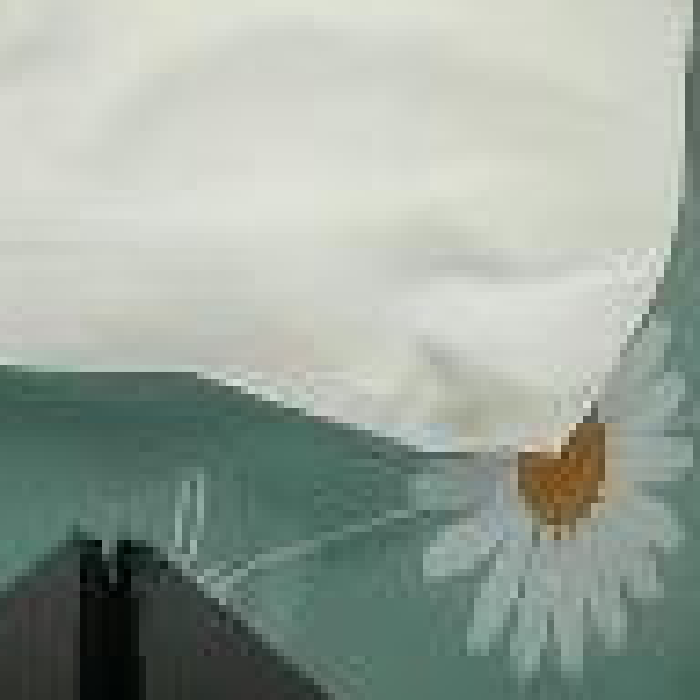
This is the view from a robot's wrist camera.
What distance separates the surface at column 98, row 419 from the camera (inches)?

14.9 in or so.

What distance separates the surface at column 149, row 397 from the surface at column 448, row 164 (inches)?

roughly 4.5 in

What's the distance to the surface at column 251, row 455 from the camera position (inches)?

That's 16.1 in.

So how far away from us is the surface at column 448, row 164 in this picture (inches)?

That's 18.0 in.

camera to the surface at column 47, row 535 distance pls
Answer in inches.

That's 14.5 in.

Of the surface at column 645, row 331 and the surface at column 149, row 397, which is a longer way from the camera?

The surface at column 645, row 331 lies farther out.

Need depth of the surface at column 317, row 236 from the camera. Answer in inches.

16.7 in.

